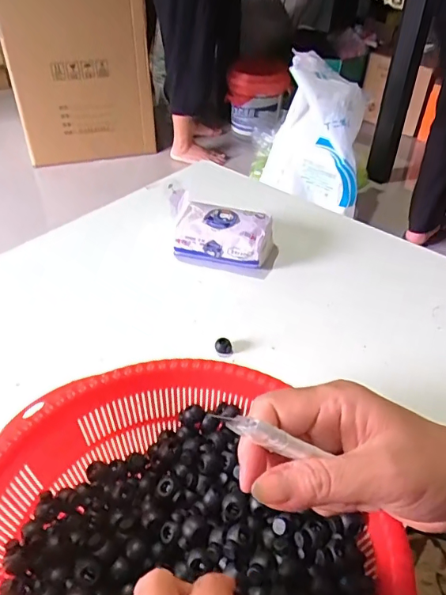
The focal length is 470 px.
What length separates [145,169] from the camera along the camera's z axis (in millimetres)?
1734

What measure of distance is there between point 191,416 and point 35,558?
0.12m

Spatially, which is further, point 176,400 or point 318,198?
point 318,198

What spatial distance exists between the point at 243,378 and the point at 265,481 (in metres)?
0.12

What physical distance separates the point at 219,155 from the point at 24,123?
0.68 metres

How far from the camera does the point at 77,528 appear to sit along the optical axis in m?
0.30

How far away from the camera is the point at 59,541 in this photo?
281mm

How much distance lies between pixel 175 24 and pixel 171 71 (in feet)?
0.53

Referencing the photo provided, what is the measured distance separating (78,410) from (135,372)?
44 mm

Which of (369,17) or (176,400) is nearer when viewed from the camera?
(176,400)

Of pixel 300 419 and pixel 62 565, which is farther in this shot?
pixel 62 565

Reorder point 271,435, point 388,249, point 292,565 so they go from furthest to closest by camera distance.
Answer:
point 388,249, point 292,565, point 271,435

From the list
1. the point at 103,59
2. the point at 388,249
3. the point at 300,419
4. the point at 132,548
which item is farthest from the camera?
the point at 103,59

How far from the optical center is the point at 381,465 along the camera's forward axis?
0.657 feet

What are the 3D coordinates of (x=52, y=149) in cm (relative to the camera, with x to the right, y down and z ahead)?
(-60.7, -52.8, 166.6)

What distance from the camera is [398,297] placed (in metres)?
0.53

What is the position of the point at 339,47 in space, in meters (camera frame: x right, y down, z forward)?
(0.454, -0.971, 1.819)

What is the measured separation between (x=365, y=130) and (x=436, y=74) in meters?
0.52

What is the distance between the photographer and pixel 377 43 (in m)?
1.80

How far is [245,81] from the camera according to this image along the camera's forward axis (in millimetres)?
1732

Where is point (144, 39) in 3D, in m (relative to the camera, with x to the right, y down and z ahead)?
(-0.252, -0.825, 1.497)

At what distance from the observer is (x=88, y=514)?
0.30 metres

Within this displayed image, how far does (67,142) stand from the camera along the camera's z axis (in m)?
1.66
